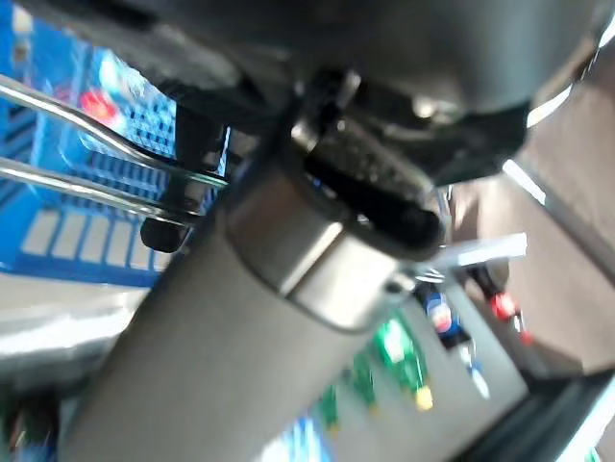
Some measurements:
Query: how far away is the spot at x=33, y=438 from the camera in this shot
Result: 39.8 cm.
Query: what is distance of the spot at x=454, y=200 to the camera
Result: 132.6 cm.
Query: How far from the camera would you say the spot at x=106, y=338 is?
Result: 34.5 cm.
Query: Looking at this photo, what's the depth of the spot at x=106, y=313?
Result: 33.8 cm.
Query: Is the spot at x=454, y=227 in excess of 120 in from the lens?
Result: Nope.
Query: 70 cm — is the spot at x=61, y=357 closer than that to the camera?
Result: Yep.
